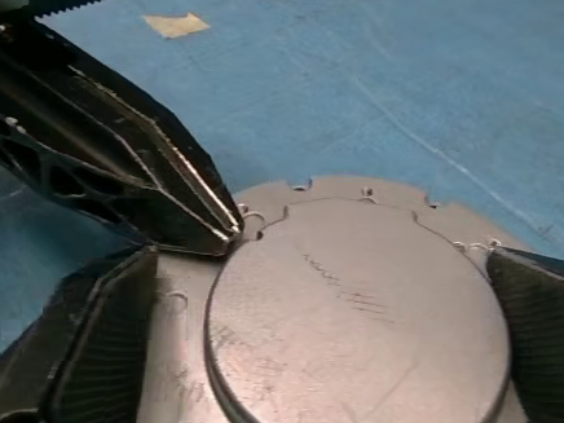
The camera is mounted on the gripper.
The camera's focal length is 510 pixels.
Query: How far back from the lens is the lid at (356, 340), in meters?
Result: 0.084 m
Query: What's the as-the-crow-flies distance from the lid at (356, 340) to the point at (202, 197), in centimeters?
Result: 4.1 cm
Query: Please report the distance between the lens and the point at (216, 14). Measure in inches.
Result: 10.5 in
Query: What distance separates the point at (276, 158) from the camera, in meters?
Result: 0.187 m
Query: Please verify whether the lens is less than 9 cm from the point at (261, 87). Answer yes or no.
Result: no
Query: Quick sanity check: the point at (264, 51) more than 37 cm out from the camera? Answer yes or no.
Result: no
